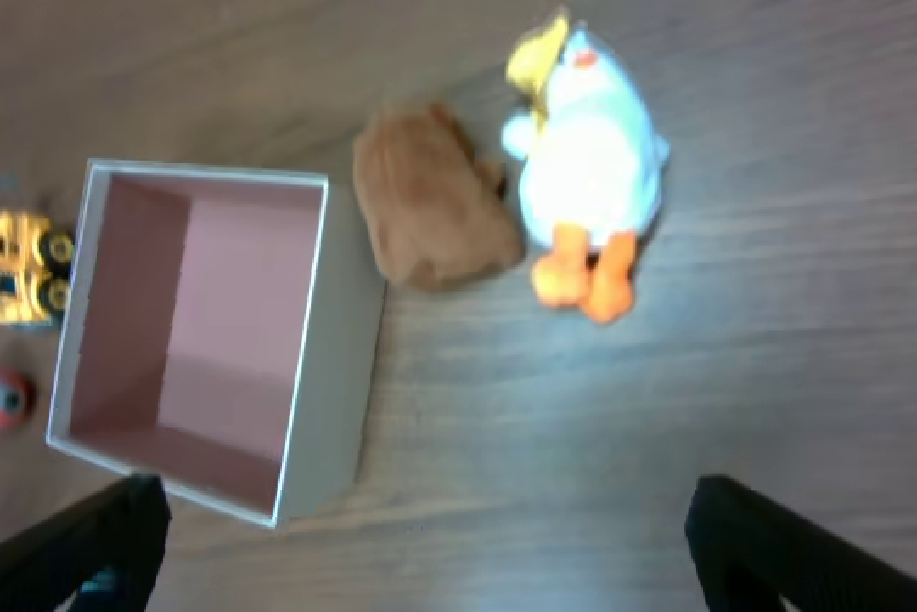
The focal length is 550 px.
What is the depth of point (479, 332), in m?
0.357
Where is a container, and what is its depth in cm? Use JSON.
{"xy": [226, 311], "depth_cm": 43.2}
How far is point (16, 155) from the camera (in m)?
0.546
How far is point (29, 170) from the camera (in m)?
0.537
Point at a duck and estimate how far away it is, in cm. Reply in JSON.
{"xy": [585, 138], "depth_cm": 27.5}
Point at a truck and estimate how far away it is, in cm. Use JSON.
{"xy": [19, 249], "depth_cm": 46.2}
